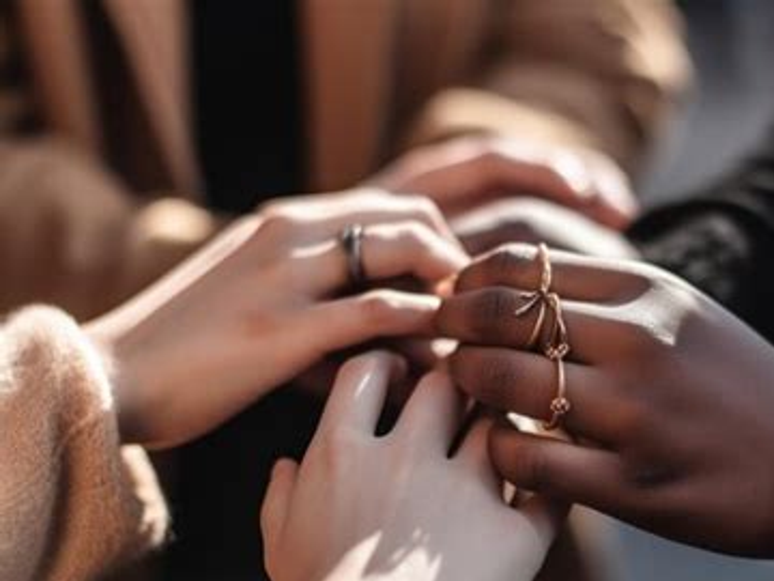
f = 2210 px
Question: Quick one: depth of the silver ring at <353, 252>?
Options: 208 mm | 1391 mm | 392 mm | 738 mm
Answer: 738 mm

Question: how far away is the silver ring at <353, 252> from the ring on finger at <560, 399>
Options: 202 mm | 103 mm | 73 mm | 144 mm
Answer: 103 mm

Question: Which one is closer up, the surface at <641, 136> or the ring on finger at <560, 399>?
Options: the ring on finger at <560, 399> | the surface at <641, 136>
Answer: the ring on finger at <560, 399>

Question: Quick check: how far is the surface at <641, 136> from the surface at <41, 82>?
Options: 449 mm | 1200 mm | 275 mm | 734 mm
Answer: 275 mm

